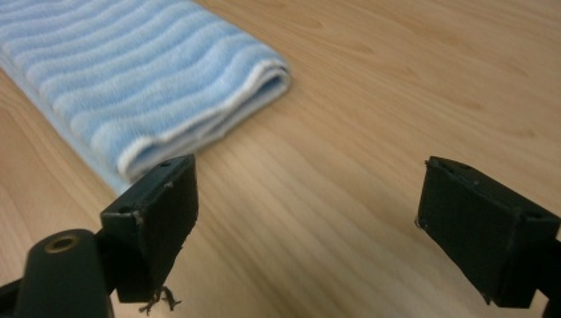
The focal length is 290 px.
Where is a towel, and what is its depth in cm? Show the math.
Position in the image: (140, 74)
Edges: (27, 96), (278, 96)
Apparent size = 278 - 27 = 251 px
Actual size: about 15.5 cm
Distance from the camera = focal length * actual size / apparent size = 290 * 15.5 / 251 = 17.9 cm
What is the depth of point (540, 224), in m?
0.06
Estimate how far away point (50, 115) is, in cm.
16.4
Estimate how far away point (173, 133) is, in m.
0.14
